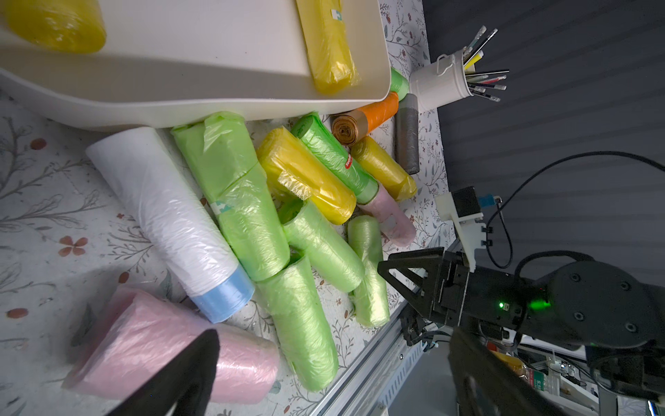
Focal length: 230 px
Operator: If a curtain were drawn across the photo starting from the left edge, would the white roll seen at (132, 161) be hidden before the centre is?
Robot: yes
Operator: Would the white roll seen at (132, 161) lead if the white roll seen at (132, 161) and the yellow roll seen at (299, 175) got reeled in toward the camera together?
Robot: yes
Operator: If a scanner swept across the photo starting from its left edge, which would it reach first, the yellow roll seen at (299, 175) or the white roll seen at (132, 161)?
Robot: the white roll
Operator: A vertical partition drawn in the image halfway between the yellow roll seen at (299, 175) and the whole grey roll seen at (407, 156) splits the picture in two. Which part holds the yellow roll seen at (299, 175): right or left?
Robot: left
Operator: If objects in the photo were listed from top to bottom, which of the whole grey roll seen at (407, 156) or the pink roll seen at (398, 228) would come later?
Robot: the pink roll
